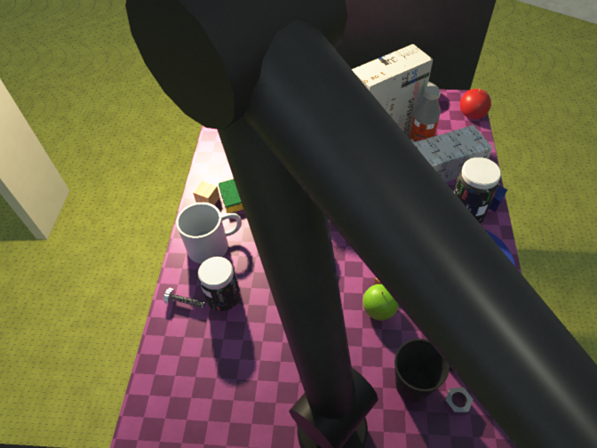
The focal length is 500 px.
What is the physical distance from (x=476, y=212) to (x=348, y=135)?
2.607 feet

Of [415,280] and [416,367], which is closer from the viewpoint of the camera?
[415,280]

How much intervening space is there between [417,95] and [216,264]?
56.2 cm

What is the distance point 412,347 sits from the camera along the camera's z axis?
0.80m

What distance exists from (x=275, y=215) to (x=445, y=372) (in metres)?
0.52

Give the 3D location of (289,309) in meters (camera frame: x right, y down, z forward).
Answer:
(-0.008, 0.077, 0.452)

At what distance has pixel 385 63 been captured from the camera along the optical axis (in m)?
1.01

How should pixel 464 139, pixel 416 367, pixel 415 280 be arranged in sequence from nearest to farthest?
pixel 415 280 < pixel 416 367 < pixel 464 139

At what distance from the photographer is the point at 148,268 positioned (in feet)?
6.93

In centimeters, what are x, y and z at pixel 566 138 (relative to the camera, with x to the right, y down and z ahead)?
(135.1, -43.2, 247.8)

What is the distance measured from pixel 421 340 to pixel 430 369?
0.07m

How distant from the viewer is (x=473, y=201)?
0.95m

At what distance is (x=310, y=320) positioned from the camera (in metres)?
0.46

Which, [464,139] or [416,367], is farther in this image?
[464,139]

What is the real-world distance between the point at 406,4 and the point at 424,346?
894mm

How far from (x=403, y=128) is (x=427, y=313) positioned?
36.31 inches

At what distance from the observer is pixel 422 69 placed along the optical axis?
3.334ft

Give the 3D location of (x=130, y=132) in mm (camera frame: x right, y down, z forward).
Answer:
(-862, -472, 2612)

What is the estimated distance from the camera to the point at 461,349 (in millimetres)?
258

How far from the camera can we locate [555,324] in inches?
10.18

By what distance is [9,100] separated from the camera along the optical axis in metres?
1.93

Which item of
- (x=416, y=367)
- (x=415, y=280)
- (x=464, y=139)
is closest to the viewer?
(x=415, y=280)
